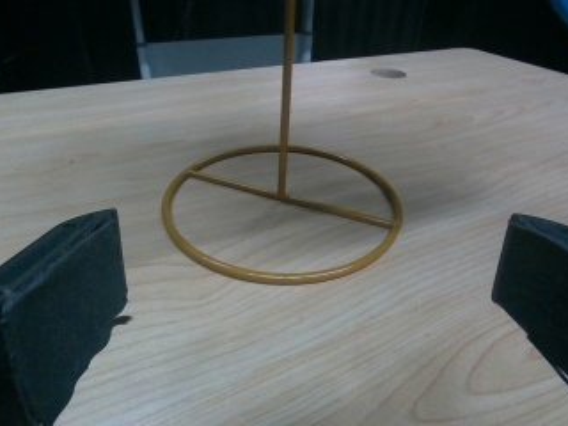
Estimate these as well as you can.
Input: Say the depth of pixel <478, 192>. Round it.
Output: roughly 29 cm
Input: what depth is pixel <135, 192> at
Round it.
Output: roughly 27 cm
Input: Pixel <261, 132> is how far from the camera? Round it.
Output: roughly 36 cm
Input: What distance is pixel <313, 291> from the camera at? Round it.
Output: roughly 20 cm
